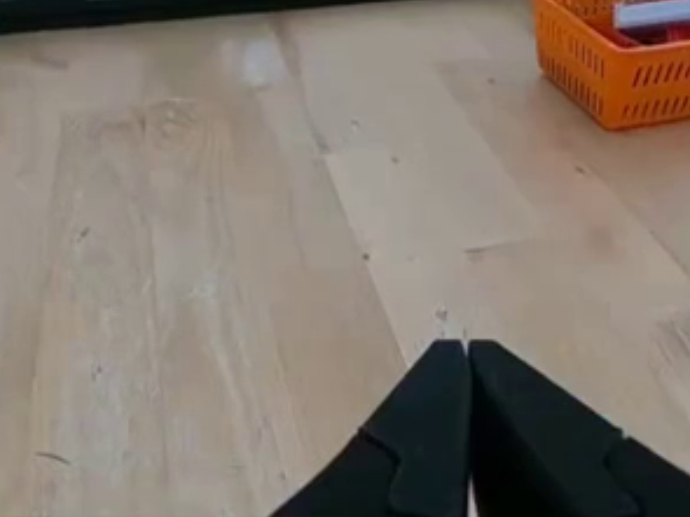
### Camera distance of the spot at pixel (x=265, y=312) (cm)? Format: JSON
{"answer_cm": 32.6}

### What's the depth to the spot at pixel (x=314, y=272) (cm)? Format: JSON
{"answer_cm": 34.5}

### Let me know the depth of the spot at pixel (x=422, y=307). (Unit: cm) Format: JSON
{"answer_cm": 32.6}

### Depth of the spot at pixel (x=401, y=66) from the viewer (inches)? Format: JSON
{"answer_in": 19.9}

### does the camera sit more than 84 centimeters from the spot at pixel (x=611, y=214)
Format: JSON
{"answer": false}

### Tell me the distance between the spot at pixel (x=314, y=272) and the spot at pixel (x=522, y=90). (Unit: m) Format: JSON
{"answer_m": 0.220}

